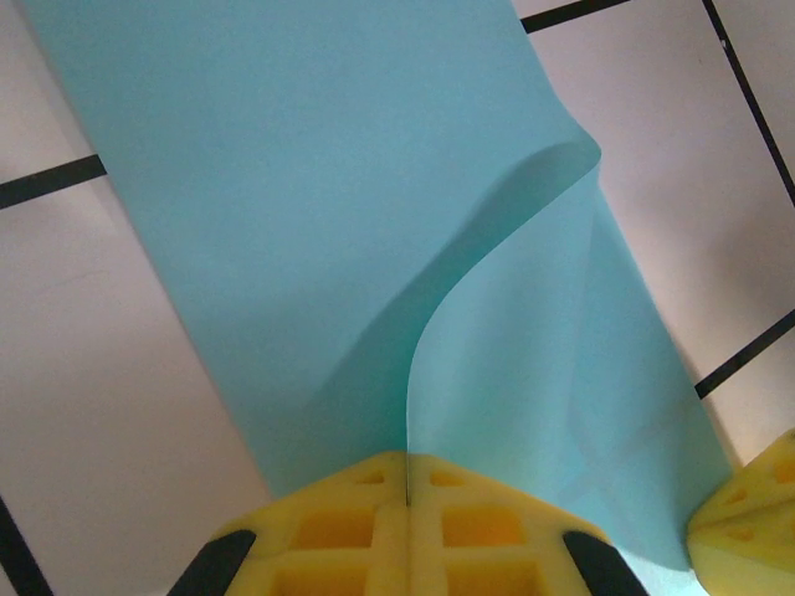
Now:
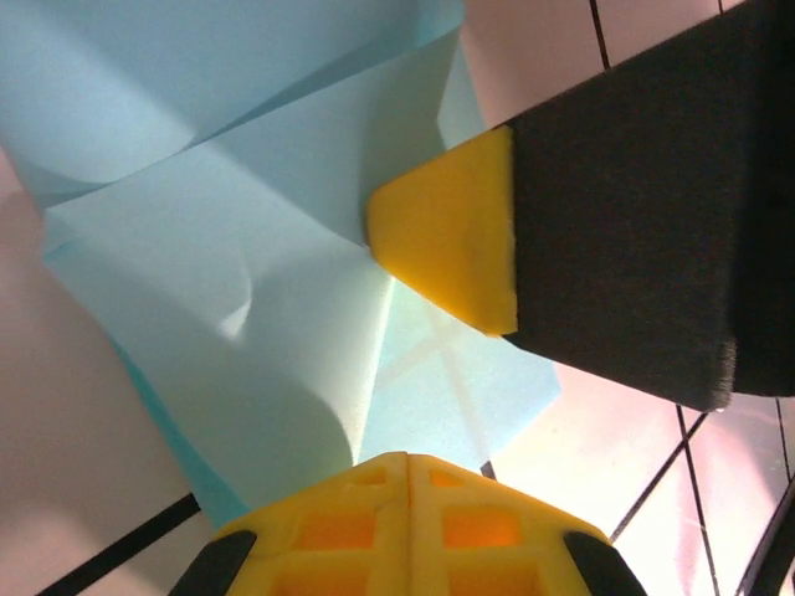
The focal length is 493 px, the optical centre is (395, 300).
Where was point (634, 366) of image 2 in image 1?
moved
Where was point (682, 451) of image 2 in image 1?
out of view
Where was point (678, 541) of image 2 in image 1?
out of view
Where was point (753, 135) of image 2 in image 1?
out of view
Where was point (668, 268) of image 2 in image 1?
out of view
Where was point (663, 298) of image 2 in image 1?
out of view
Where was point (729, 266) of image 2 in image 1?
out of view
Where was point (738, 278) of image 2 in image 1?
out of view
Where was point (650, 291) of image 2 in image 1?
out of view
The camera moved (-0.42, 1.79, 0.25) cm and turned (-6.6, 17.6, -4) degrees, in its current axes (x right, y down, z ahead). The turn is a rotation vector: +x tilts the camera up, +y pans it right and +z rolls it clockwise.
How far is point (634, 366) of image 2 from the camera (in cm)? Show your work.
Match in image 1: it moved, so can't triangulate
Estimated depth ≈ 7.6 cm
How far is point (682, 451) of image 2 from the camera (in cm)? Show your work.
Match in image 1: out of view, so can't triangulate
Estimated depth ≈ 19.9 cm
